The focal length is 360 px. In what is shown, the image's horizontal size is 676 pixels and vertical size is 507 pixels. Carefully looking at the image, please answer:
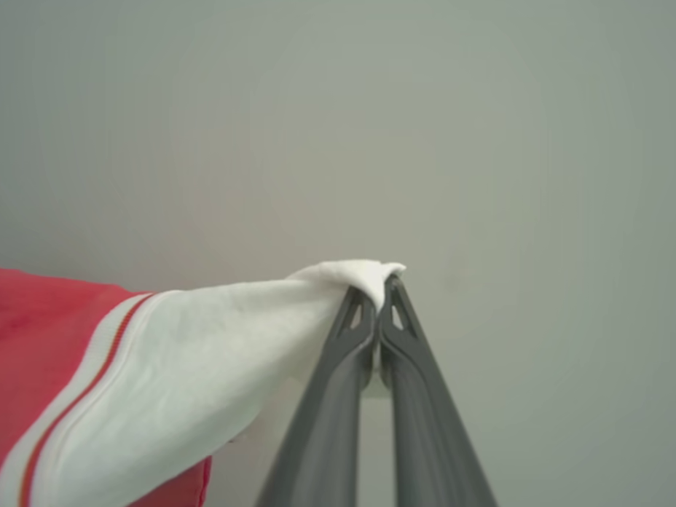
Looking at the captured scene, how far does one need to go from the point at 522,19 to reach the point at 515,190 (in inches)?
4.80

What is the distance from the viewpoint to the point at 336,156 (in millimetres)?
280

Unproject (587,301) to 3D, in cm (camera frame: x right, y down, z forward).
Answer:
(19.8, 3.9, 26.9)

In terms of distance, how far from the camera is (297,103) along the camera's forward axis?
27.6 cm

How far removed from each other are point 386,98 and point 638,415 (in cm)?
33.7

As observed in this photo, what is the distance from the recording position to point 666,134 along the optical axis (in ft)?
0.78

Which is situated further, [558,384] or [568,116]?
[558,384]

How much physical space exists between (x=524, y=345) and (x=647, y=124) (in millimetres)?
190

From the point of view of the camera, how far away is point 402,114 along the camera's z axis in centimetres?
26.4

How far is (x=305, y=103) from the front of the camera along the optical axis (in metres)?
0.27

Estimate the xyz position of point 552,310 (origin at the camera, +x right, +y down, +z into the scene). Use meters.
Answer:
(0.172, 0.046, 0.275)

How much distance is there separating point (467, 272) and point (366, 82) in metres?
0.17

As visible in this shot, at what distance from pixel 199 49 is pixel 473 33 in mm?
207

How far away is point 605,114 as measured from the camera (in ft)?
0.80

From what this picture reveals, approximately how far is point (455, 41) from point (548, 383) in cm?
28.2

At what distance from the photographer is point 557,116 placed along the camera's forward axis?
0.816 feet

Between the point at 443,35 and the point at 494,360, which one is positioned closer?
the point at 443,35

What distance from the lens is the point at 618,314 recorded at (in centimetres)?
26.7

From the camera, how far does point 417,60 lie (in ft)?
0.84

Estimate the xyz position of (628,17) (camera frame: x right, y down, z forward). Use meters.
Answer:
(0.205, -0.167, 0.229)
